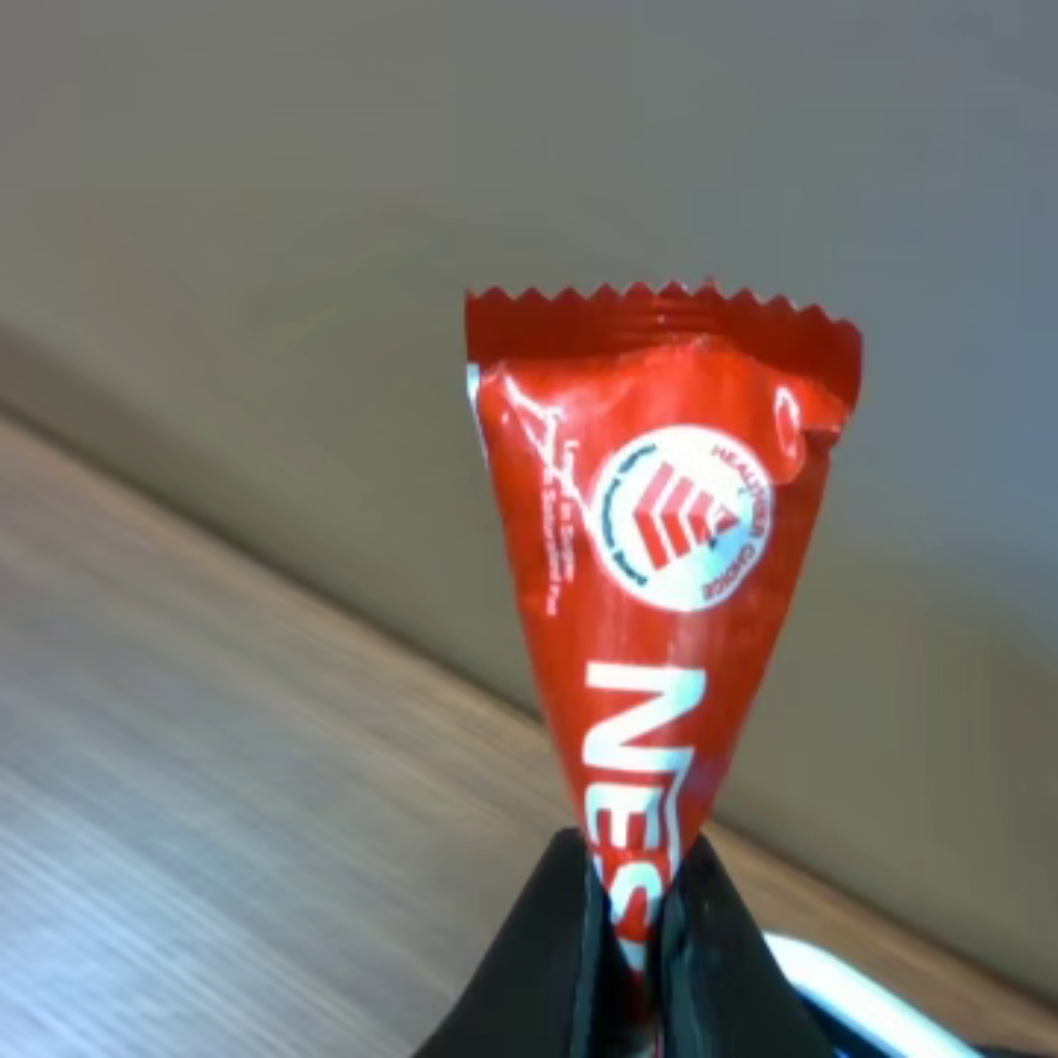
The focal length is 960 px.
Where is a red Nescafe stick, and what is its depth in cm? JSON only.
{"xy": [665, 395], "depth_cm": 7.3}
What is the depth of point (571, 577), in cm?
7.7
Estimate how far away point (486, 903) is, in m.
0.270
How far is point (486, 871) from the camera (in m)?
0.277
